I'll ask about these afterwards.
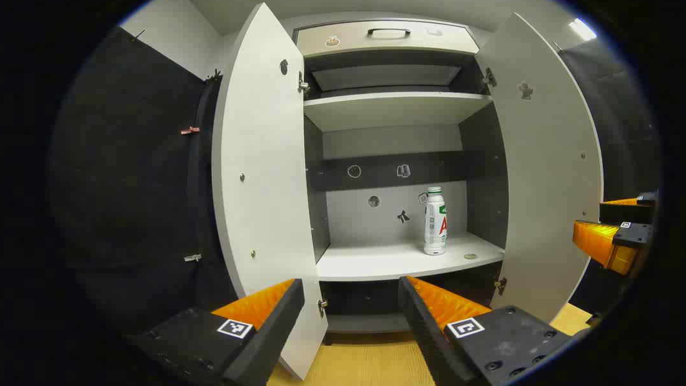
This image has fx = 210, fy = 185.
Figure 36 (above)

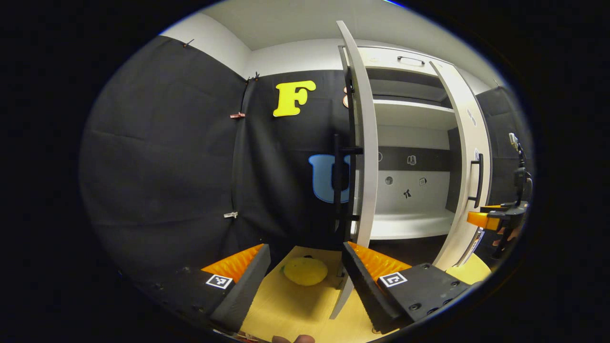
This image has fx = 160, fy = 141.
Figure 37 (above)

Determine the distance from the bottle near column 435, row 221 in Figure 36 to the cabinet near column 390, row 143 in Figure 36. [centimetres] About 34.0 cm.
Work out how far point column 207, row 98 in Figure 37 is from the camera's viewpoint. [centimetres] About 63.5 cm.
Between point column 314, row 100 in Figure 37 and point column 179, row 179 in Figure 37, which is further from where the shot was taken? Point column 314, row 100 in Figure 37.
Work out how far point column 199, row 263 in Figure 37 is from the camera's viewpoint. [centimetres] About 52.1 cm.
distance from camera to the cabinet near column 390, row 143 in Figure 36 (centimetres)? About 66.8 cm.
